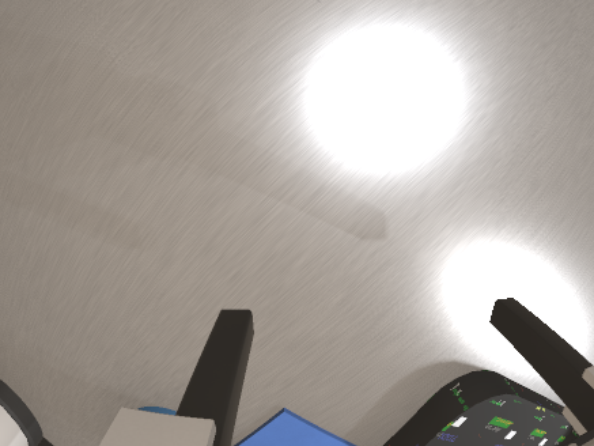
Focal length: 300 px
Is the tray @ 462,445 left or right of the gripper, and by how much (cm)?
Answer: right by 10.3cm
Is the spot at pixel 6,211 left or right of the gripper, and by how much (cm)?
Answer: left by 21.6cm
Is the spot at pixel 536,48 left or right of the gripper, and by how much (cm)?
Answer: right by 10.8cm
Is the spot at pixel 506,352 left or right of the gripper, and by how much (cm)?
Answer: right by 10.9cm
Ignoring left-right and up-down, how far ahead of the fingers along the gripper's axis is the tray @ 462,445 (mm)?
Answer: around 32mm
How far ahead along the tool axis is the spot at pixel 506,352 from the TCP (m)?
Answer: around 0.039m
